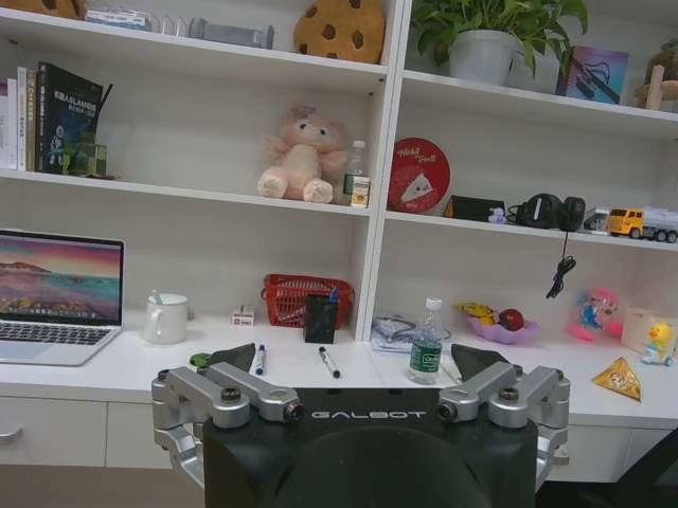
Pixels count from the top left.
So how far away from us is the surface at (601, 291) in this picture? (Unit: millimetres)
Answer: 1358 mm
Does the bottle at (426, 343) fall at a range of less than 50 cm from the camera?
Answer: Nope
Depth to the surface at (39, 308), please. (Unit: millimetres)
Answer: 935 mm
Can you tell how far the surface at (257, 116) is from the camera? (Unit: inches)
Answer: 48.0 in
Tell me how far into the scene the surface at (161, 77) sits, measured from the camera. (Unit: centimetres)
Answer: 117.5 cm
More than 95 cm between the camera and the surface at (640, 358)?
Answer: Yep
